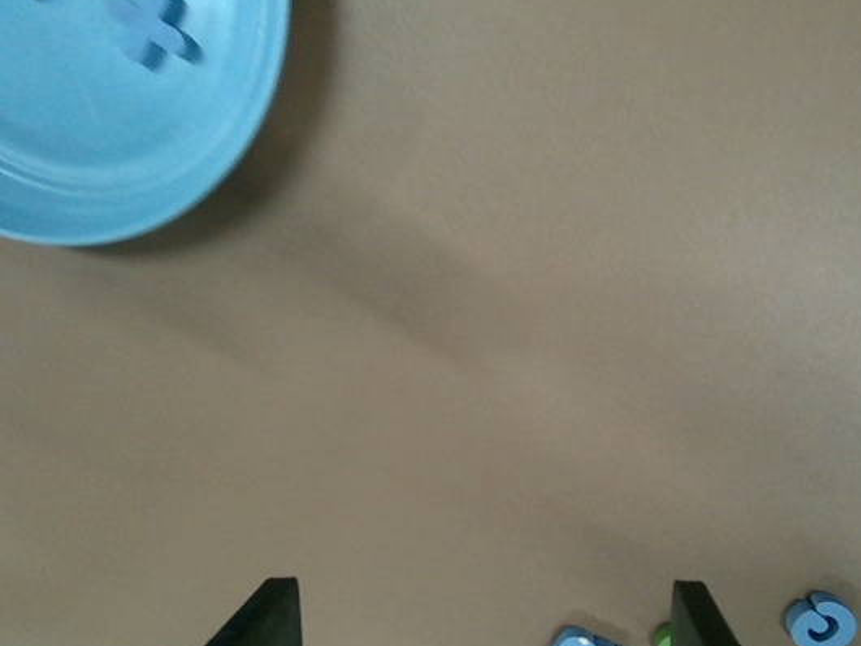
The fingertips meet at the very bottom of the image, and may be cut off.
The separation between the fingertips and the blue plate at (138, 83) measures 0.239 m.
